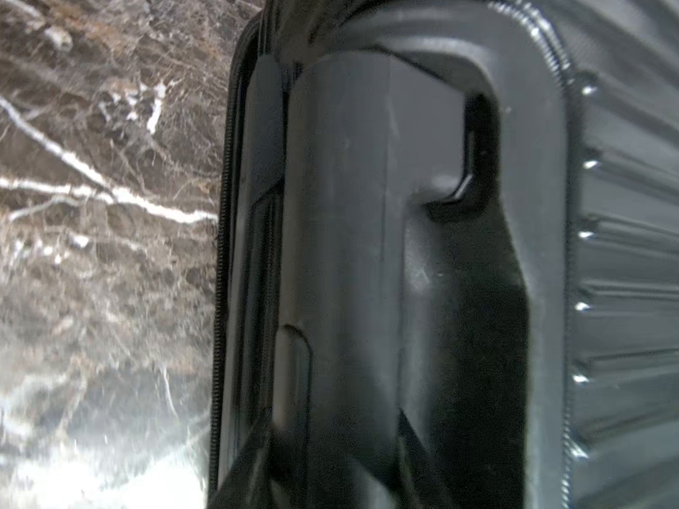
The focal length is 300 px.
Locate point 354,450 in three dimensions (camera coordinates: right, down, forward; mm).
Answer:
(3, 40, 66)

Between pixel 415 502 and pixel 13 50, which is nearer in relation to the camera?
pixel 415 502

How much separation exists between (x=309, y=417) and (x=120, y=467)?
233 mm

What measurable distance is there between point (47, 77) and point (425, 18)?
10.38 inches

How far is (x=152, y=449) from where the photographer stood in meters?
0.217

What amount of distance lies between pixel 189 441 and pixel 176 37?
0.992 feet

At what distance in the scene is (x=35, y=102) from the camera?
194mm

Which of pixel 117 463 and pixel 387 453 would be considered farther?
pixel 117 463

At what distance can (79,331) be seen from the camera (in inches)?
7.89

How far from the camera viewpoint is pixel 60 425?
19.4cm

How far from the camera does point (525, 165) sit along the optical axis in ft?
0.267

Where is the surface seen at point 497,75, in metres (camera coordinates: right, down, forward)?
(0.041, -0.043, 0.079)

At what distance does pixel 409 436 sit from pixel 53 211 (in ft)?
0.838

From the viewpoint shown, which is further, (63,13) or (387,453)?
(63,13)

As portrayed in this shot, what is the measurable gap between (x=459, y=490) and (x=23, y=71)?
1.068 ft

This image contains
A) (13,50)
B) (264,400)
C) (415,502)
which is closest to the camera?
(415,502)

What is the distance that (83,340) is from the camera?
0.660 ft

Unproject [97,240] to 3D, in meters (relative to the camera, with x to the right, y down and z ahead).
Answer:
(-0.174, -0.010, 0.207)

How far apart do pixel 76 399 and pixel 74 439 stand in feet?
0.082

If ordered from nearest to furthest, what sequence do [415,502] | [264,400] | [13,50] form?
[415,502] → [264,400] → [13,50]

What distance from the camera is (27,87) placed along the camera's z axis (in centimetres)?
19.3

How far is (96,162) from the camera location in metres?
0.209

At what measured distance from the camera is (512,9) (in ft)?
0.259
